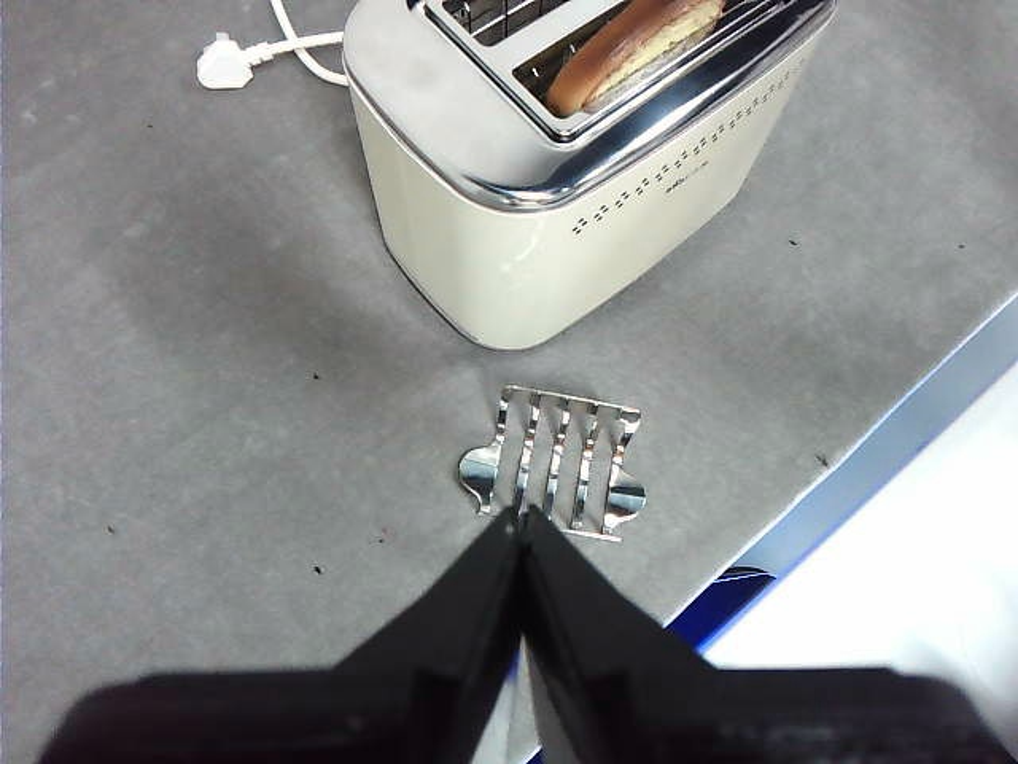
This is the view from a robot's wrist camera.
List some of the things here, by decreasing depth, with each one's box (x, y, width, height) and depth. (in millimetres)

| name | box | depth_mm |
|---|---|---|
| white power plug | [197, 32, 56, 57] | 534 |
| metal toast rack | [460, 385, 186, 156] | 463 |
| bread slice | [546, 0, 179, 116] | 335 |
| cream toaster | [344, 0, 491, 349] | 323 |

